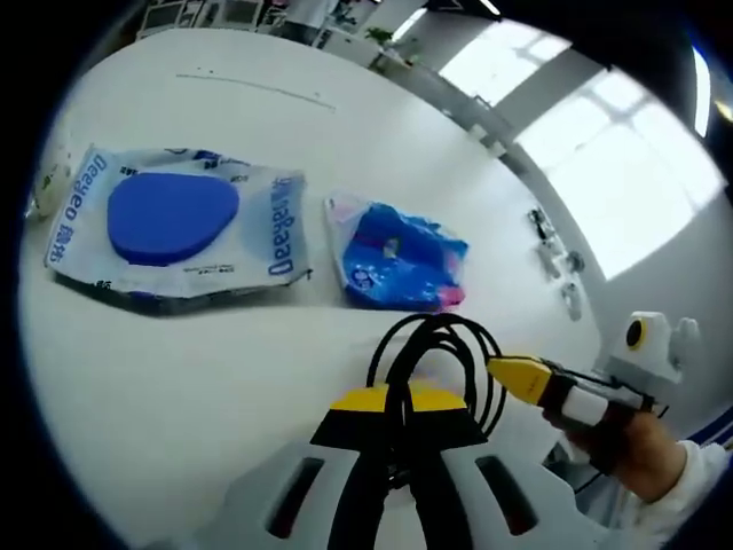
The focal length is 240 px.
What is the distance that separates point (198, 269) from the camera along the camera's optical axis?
0.350 feet

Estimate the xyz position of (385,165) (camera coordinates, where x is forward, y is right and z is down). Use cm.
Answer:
(30.2, -0.6, -15.7)

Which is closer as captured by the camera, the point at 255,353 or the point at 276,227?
the point at 255,353

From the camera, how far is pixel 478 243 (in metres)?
0.356

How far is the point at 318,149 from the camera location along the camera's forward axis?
0.773 ft

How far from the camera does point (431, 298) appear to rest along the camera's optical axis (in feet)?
0.690

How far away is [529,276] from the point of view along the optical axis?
17.78 inches

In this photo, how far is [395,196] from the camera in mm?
277

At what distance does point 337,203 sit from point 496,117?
95.49 inches

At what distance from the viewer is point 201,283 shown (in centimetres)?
10.3

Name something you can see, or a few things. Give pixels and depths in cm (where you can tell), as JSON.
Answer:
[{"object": "blue tissue pack", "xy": [397, 257], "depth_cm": 20.9}, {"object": "white table", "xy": [206, 367], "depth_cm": 9.6}, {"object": "coiled black cable", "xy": [440, 343]}, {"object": "blue oval lid", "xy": [173, 219]}]

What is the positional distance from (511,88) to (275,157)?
3330mm

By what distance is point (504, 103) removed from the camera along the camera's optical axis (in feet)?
6.981

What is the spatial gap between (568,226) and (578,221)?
0.117 m

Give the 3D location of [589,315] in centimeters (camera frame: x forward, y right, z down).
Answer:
(93.2, 102.7, 17.3)

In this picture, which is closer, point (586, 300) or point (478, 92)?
point (586, 300)

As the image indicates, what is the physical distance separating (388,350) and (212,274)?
0.421 feet

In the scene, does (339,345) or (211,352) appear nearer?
(211,352)
